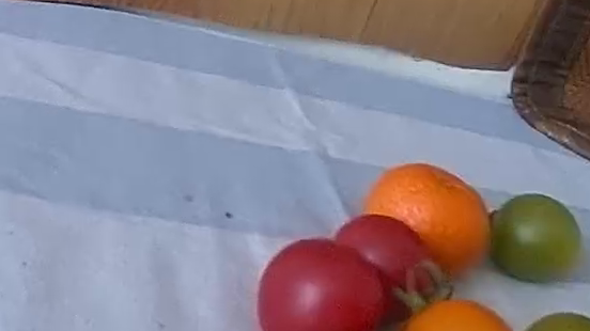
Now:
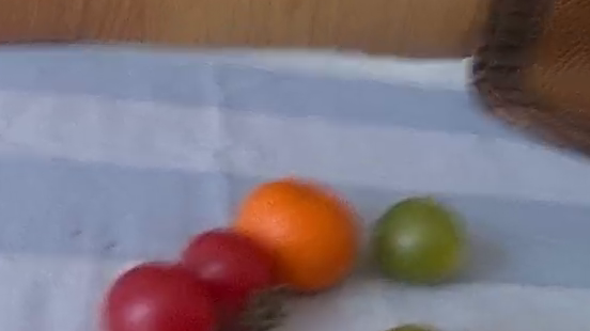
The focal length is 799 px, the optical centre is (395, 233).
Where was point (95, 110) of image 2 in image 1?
[169, 77]
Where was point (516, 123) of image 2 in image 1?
[558, 137]
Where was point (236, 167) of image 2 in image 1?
[328, 149]
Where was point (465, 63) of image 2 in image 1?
[507, 75]
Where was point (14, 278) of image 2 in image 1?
[132, 240]
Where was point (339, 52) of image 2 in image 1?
[389, 51]
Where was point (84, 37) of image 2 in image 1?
[138, 4]
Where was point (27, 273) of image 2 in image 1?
[146, 237]
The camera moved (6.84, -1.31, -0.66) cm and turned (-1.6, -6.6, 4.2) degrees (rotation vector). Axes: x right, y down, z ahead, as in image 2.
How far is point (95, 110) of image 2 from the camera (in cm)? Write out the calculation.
In image 1: (169, 77)
Lens distortion: too large to triangulate
Estimated depth ≈ 32.2 cm
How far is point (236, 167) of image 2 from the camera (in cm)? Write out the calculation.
In image 1: (328, 149)
Lens distortion: small
With the camera's turn undone = (328, 149) rotated by (1.6, 6.6, -4.2) degrees = (413, 128)
Parallax in x = 413 - 236 = 177 px
Pixels from centre = 413 - 395 = 18 px
Depth = (focal length · move right - pixels from centre · move ahead) / parallax = (799 · 6.84 - 18 · (-0.66)) / 177 = (5465.16 - (-11.88)) / 177 = 5477.04 / 177 = 30.9 cm
